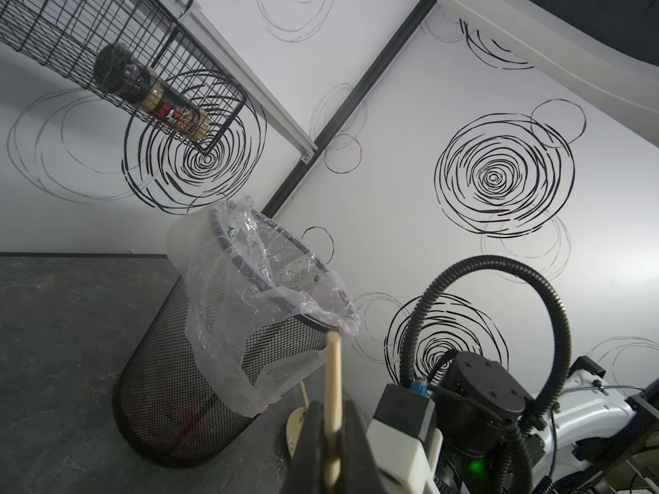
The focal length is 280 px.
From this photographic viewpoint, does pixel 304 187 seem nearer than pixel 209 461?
No

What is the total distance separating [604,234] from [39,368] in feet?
3.524

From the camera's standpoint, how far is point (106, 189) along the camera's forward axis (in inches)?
19.26

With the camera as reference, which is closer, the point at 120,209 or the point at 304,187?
the point at 120,209

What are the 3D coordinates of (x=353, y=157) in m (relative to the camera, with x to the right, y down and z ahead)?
(0.074, -0.257, 0.853)

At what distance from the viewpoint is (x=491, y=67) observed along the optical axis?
0.753 metres

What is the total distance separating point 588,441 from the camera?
37.3cm

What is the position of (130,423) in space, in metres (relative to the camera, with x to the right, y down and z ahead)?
(-0.241, 0.201, 0.332)

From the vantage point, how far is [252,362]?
11.64 inches

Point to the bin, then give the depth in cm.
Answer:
(159,385), 31.7 cm

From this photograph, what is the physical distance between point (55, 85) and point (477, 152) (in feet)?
2.801

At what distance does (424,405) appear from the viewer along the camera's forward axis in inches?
6.29

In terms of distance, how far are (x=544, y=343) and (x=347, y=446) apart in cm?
83.8

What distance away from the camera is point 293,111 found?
0.699 m

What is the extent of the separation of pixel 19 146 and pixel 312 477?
539 millimetres

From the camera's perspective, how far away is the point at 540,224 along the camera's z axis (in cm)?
70.3

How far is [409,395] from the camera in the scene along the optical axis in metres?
0.167

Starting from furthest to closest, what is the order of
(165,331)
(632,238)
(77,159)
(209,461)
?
1. (632,238)
2. (77,159)
3. (209,461)
4. (165,331)
